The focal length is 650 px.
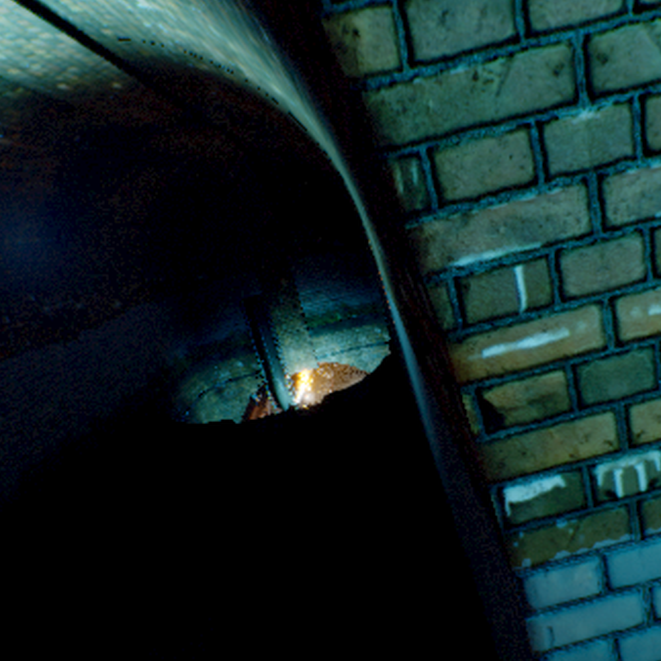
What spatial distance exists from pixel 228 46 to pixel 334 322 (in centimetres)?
1179

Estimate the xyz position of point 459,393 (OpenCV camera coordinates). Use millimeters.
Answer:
(218, 108, 1067)

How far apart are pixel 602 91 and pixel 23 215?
9.07 meters

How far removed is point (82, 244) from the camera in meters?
11.0

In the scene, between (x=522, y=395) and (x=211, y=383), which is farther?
(x=211, y=383)

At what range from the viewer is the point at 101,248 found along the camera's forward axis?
11.8 m

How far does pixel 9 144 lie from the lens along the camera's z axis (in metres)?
7.71

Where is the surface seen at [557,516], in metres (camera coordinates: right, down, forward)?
(0.40, 0.33, 1.08)

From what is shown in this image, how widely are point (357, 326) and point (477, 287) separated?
49.9ft

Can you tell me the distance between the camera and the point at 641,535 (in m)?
1.09

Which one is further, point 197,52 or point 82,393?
point 82,393

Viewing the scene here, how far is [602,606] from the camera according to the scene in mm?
1115

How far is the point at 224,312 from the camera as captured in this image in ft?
53.5

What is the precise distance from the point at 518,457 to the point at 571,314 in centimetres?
25

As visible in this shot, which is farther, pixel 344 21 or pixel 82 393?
pixel 82 393

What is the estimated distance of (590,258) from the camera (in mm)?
979

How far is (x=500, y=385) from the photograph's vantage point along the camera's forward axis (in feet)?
3.38

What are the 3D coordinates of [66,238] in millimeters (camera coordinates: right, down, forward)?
(-3784, -1278, 10377)

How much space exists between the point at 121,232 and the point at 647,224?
1257cm

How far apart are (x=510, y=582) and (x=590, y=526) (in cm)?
22

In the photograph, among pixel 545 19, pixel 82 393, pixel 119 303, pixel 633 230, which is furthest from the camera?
pixel 119 303

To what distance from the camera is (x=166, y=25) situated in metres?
5.14

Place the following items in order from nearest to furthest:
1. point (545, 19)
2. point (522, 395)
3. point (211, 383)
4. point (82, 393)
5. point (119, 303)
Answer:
point (545, 19)
point (522, 395)
point (82, 393)
point (119, 303)
point (211, 383)
